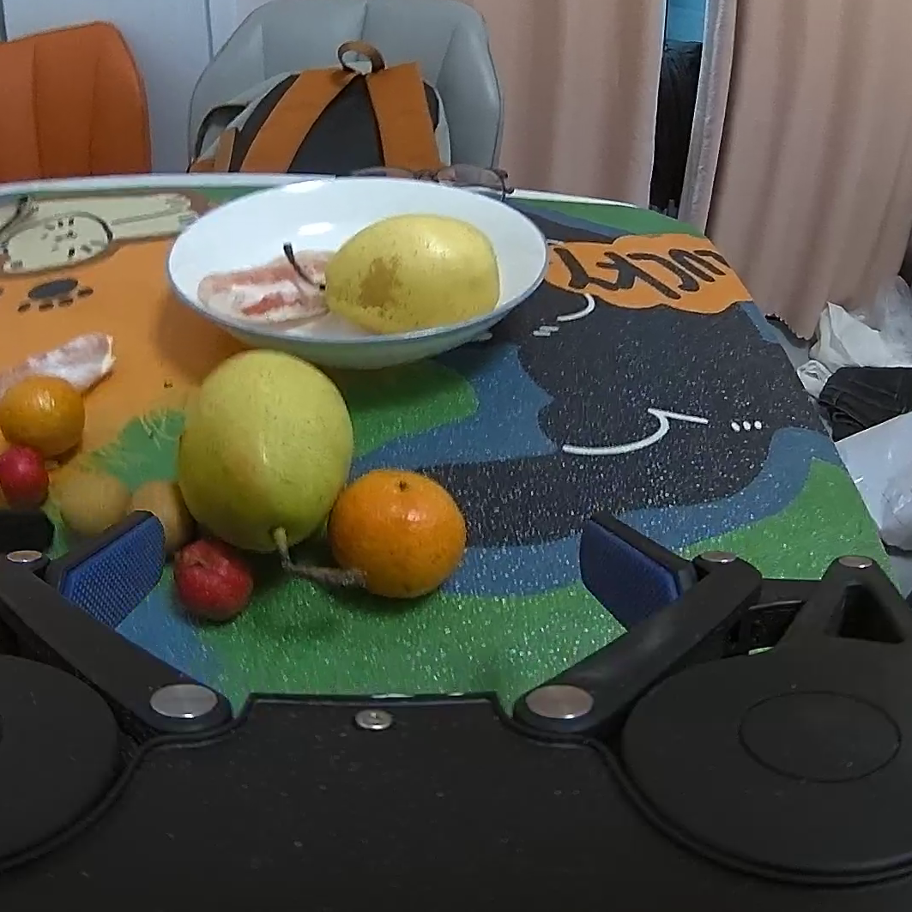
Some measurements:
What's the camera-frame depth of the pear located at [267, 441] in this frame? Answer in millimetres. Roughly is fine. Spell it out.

one hundred eighty-four millimetres

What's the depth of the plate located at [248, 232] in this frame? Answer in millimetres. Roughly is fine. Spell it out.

three hundred eighty-nine millimetres

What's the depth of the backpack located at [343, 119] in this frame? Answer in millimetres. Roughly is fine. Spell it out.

seven hundred eighty-one millimetres

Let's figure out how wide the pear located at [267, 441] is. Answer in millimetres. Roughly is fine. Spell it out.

fifty-six millimetres

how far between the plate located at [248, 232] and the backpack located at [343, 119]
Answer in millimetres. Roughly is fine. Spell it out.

four hundred fifty-seven millimetres

